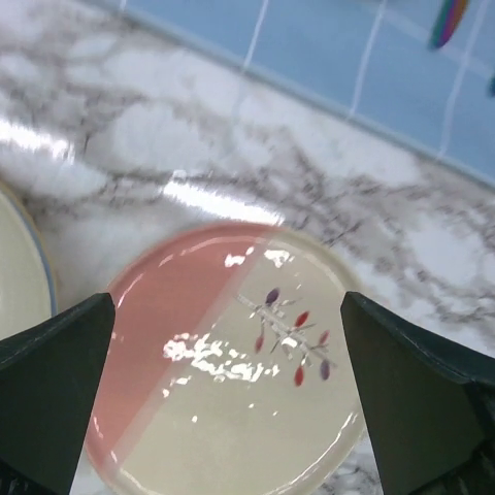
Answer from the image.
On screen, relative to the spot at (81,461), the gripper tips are higher.
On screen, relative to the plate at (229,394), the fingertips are higher.
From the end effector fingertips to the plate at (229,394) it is 148 mm.
